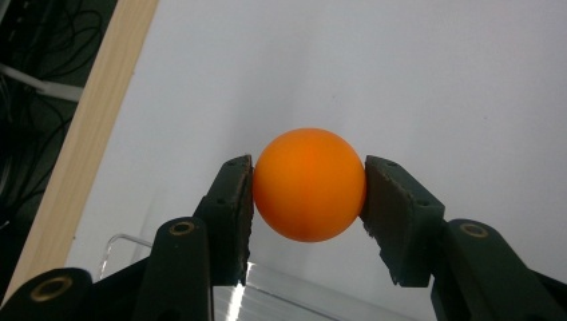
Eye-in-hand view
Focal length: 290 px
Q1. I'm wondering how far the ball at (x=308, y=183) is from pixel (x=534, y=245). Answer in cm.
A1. About 23.0 cm

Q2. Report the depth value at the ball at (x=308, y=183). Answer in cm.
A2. About 8.1 cm

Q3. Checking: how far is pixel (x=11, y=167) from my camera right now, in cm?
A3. About 142.2 cm

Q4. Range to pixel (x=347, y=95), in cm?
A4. About 27.6 cm

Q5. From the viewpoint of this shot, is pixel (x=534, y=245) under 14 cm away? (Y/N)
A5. N

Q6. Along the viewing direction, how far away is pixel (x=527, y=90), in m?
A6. About 0.234 m

